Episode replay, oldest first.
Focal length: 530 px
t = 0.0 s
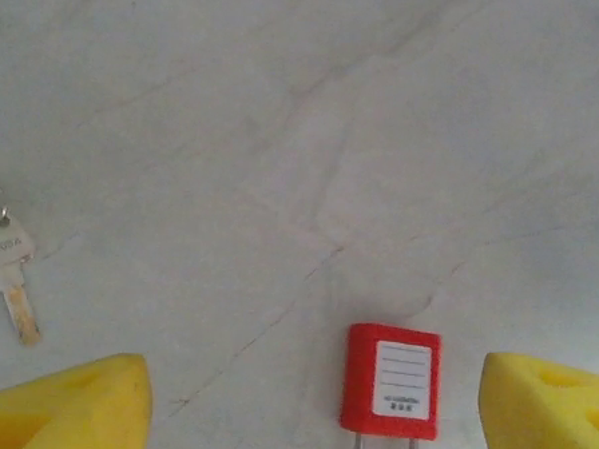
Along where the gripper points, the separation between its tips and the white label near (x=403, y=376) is 0.099 meters.
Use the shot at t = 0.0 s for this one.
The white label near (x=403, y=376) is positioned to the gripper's right.
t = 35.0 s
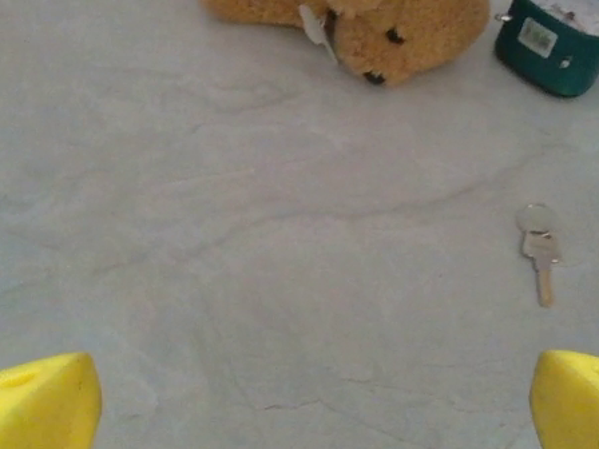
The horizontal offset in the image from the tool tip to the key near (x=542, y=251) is 0.143 meters to the right.
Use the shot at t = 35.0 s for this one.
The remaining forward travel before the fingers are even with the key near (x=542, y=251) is 0.204 meters.
